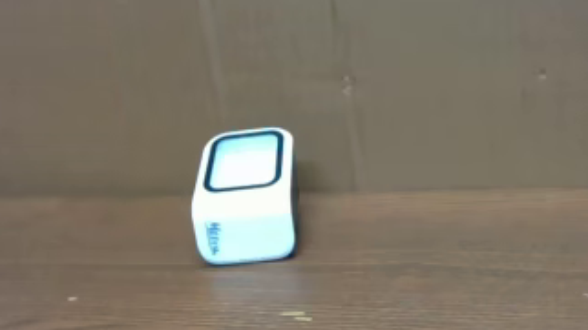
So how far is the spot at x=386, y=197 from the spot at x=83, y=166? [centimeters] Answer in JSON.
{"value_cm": 40.2}
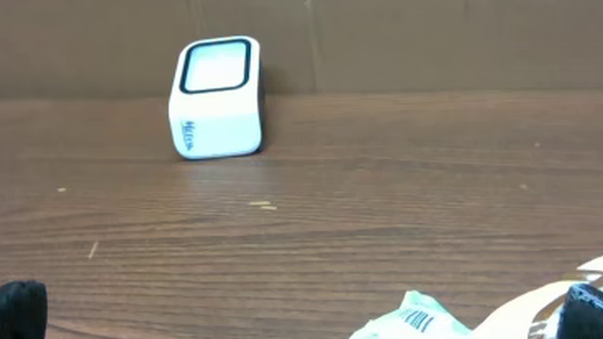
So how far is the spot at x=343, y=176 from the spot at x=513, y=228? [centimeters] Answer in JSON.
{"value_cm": 15.3}
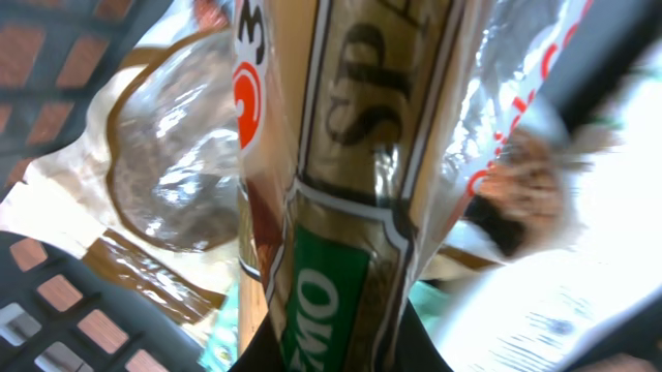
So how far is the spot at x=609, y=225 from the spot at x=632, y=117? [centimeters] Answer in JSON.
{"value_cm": 3.9}
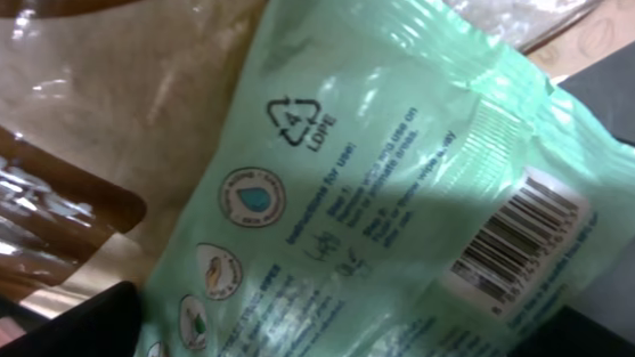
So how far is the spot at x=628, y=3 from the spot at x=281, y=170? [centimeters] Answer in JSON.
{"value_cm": 7.2}
